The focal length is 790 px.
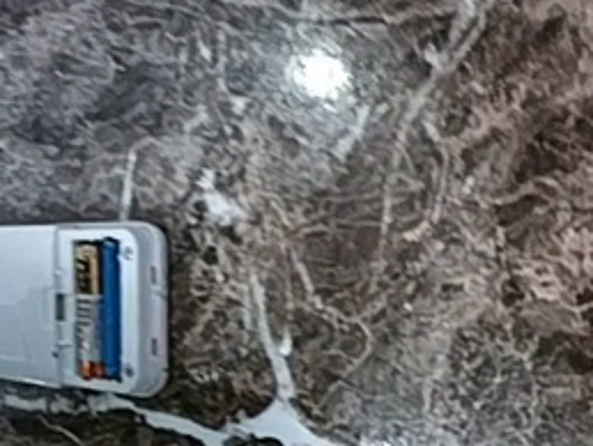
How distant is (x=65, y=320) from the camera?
0.248m

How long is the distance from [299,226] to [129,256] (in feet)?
0.175

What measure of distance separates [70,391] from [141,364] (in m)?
0.049

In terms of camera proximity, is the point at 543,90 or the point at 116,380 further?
the point at 116,380

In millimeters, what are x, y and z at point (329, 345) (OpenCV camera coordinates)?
(9, 33, 214)

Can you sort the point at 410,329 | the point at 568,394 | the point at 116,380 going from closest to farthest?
the point at 568,394, the point at 410,329, the point at 116,380

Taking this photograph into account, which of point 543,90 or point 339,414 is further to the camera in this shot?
point 339,414

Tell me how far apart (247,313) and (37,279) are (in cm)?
7.4

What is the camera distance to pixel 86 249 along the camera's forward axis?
0.242 metres

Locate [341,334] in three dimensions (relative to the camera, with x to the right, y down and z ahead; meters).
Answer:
(0.012, 0.030, 0.213)

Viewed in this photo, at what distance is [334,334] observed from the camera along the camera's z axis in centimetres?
21.4

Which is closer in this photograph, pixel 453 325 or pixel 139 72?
pixel 453 325

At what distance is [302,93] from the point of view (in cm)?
22.0

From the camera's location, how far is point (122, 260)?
0.234 metres

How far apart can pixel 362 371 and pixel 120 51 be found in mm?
130

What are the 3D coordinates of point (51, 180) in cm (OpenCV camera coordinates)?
(-8.6, -1.6, 27.0)

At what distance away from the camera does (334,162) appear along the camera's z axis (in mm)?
214

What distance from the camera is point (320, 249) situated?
216 mm

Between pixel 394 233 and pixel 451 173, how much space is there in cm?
2.2

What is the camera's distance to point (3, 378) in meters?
0.260

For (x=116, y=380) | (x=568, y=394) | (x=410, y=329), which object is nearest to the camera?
(x=568, y=394)

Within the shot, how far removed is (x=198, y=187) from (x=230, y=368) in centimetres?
5.5

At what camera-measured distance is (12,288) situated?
0.840 feet
